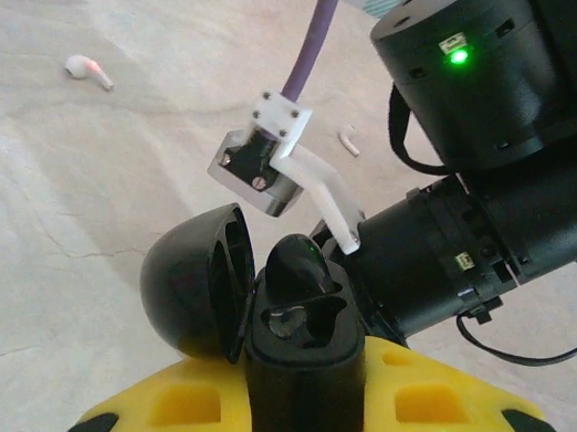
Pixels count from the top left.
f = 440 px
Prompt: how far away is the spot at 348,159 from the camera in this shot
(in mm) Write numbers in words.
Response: four hundred twenty-seven millimetres

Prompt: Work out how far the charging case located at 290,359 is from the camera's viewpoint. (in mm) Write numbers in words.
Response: sixty-six millimetres

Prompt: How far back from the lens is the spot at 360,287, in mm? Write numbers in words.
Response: one hundred eighty-one millimetres

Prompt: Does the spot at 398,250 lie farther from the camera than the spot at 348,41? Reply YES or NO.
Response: NO

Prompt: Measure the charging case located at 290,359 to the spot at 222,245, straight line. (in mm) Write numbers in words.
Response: twenty-six millimetres

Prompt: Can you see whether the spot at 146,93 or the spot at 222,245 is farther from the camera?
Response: the spot at 146,93

